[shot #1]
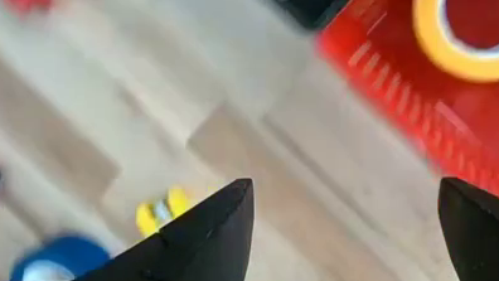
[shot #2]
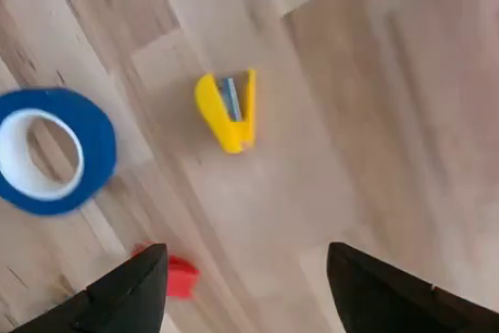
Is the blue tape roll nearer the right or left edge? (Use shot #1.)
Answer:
Left.
